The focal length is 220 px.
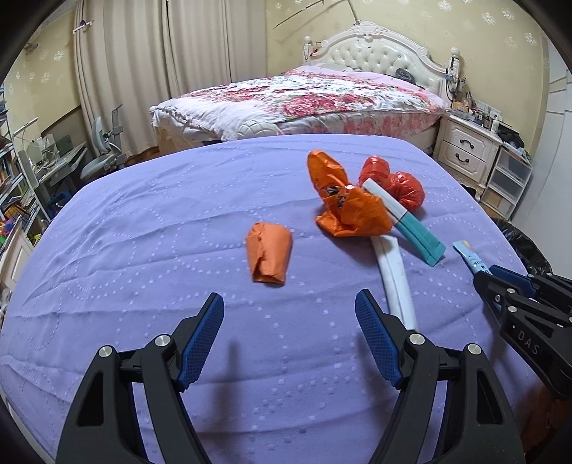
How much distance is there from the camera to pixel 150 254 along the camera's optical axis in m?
0.179

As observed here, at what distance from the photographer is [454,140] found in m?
1.196

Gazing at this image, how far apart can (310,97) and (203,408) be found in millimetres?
805

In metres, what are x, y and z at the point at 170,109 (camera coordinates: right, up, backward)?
(-0.619, 0.683, -0.872)

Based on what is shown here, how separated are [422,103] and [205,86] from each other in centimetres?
239.6

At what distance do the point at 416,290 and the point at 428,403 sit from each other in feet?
0.384

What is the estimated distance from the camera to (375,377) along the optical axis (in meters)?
0.103

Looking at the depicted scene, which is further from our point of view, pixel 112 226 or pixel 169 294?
pixel 112 226

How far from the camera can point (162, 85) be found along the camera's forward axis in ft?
5.626

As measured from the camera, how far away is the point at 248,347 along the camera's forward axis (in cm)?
12.2

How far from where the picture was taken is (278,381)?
0.107 meters

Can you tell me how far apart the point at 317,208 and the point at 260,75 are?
320.5 cm

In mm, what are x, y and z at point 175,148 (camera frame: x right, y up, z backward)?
(-843, 680, -1372)

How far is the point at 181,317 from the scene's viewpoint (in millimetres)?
135

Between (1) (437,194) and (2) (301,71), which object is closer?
(1) (437,194)

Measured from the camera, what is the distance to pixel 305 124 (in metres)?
0.539

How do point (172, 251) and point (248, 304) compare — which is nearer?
point (248, 304)

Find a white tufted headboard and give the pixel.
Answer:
[375, 53]
